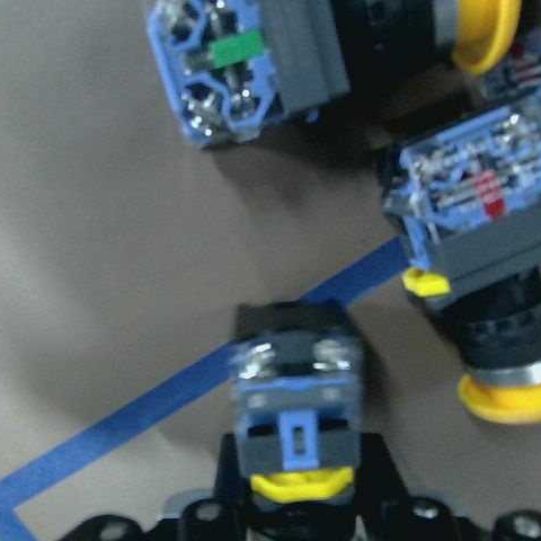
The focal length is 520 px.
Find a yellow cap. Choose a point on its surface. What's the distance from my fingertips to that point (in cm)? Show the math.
Where the fingertips would meet: at (307, 460), depth ≈ 16.0 cm
Yellow cap: at (487, 21), depth ≈ 11.0 cm
Forward = object depth - fingertip depth = 11.0 - 16.0 = -5.0 cm
Right of the fingertips ≈ 3.5 cm
Down from the fingertips ≈ -11.1 cm
Total distance = √(forward² + right² + down²) = √((-5.0)² + 3.5² + (-11.1)²) = 12.7 cm
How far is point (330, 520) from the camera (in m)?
0.126
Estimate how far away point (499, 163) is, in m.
0.119
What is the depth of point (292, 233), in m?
0.148
